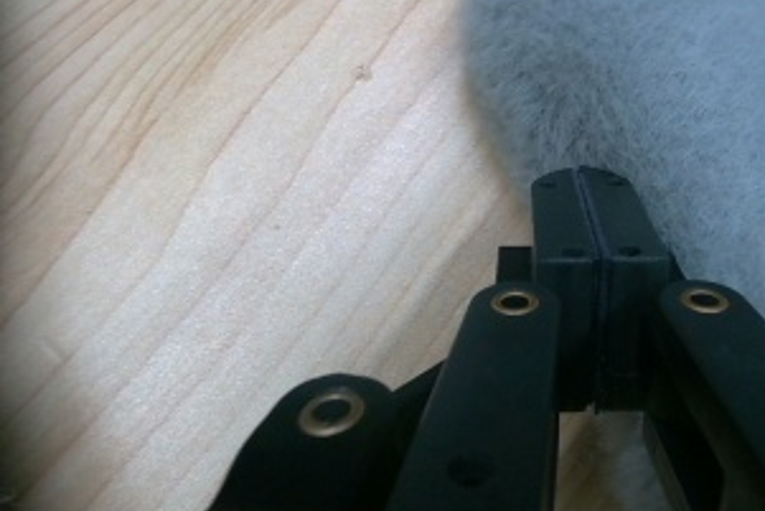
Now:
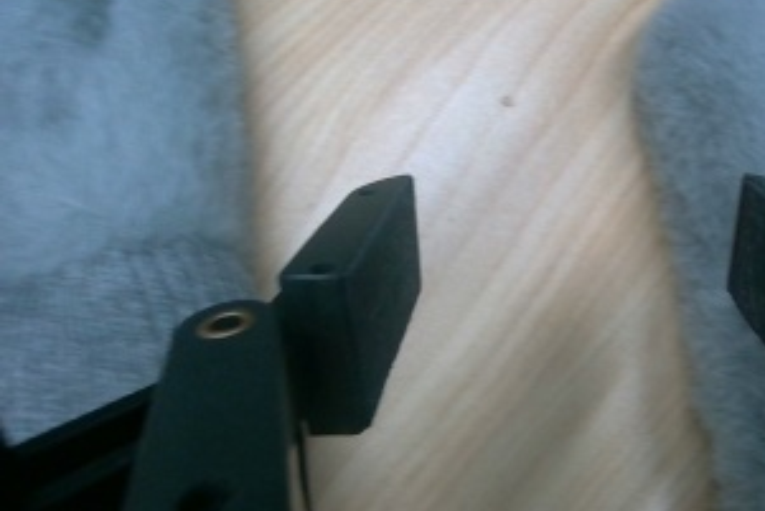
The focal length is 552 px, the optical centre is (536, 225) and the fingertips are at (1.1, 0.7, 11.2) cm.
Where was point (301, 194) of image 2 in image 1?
[73, 198]
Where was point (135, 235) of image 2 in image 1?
out of view
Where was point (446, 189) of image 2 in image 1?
[274, 185]
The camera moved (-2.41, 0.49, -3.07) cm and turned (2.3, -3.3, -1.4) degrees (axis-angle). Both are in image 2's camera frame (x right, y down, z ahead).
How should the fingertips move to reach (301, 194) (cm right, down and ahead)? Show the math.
In image 1: (73, 198)
Lens distortion: small
With the camera's turn undone = (73, 198) rotated by (-2.3, 3.3, 1.4) degrees = (126, 210)
Disparity in x = 126 - 301 = -175 px
Pixels from centre = 126 - 536 = -410 px
Depth = (focal length * move right - pixels from centre * move ahead) / disparity = (552 * (-2.41) - (-410) * (-3.07)) / (-175) = (-1330.32 - 1258.7) / (-175) = -2589.02 / (-175) = 14.8 cm
Right of the camera = (x - centre x) * depth / focal length = (301 - 536) * 14.8 / 552 = -6.3 cm
Down from the camera = (y - centre y) * depth / focal length = (194 - 225) * 14.8 / 552 = -0.8 cm
From the fingertips = (right, down, depth) - fingertips = (-6.3, -0.8, 14.8) - (1.1, 0.7, 11.2) = (-7.4, -1.5, 3.6) cm
If I closed now, would that point be between the fingertips? no
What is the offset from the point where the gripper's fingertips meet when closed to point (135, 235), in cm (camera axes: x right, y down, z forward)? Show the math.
In image 1: out of view, so can't triangulate
Depth: about 10.9 cm
Right of the camera = (x - centre x) * depth / focal length = (135 - 536) * 10.9 / 552 = -7.9 cm
Down from the camera = (y - centre y) * depth / focal length = (235 - 225) * 10.9 / 552 = 0.2 cm
From the fingertips = (right, down, depth) - fingertips = (-7.9, 0.2, 10.9) - (1.1, 0.7, 11.2) = (-9.0, -0.5, -0.3) cm
If I closed now, would that point be between the fingertips? no
